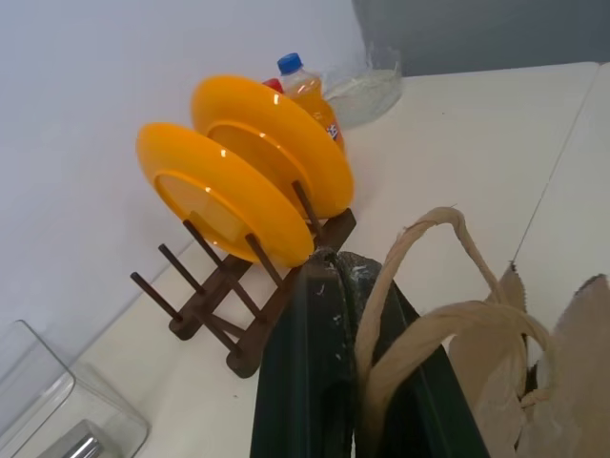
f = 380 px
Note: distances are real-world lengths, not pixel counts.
What's the straight distance from the spot at (528, 175) over to the spot at (97, 215)? Use a full sentence.
Answer: Between the spot at (528, 175) and the spot at (97, 215), the distance is 19.5 inches.
What's the straight distance from the spot at (340, 193) over to the spot at (591, 97)? Use a full sentence.
Answer: Between the spot at (340, 193) and the spot at (591, 97), the distance is 13.5 inches.
What's the straight distance from the spot at (534, 172) over to the spot at (385, 92)? Use a full sentence.
Answer: Between the spot at (534, 172) and the spot at (385, 92), the distance is 12.0 inches.
From this vantage point, how far off is the spot at (97, 215)? Use a full sentence.
Answer: Looking through the camera, the spot at (97, 215) is about 18.1 inches away.
If I'm looking through this camera, how far away is the spot at (385, 92)? Use a full sentence.
Answer: Along the camera's viewing axis, the spot at (385, 92) is 24.7 inches out.
How far does the camera sit from the spot at (70, 135)? Use a full sentence.
Answer: From the viewpoint of this photo, the spot at (70, 135) is 16.9 inches away.
